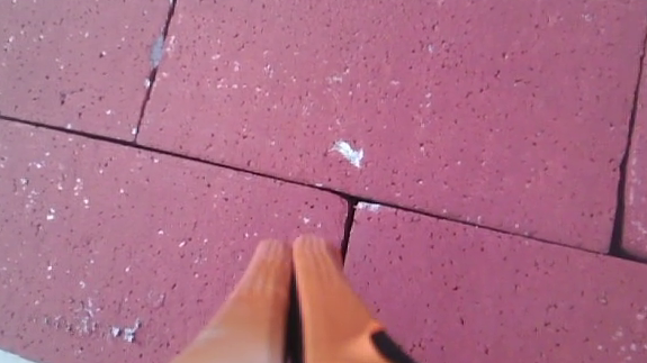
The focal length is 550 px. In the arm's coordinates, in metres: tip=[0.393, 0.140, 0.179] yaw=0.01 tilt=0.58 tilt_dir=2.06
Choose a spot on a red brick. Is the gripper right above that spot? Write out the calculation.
Red brick: at (75, 239)
Going straight down, the gripper lands at: (382, 246)
Offset right in the image ≈ -0.165 m
Offset up in the image ≈ 0.000 m
Image right, in the arm's axes = (cos(yaw), sin(yaw)) = (cos(0.01), sin(0.01)) = (1.000, 0.010)
Image up, in the arm's axes = (-sin(yaw), cos(yaw)) = (-0.010, 1.000)
Move = offset right × image right + offset up × image up = -0.165 × (1.000, 0.010) + 0.000 × (-0.010, 1.000) = (-0.165, -0.002) m
Goal = tip + move = (0.393, 0.140) + (-0.165, -0.002) = (0.228, 0.138) m
Distance to move = √((-0.165)² + (-0.002)²) = 0.165 m
Lined up (within 0.02 m)? 0.165 ≥ 0.02, so no
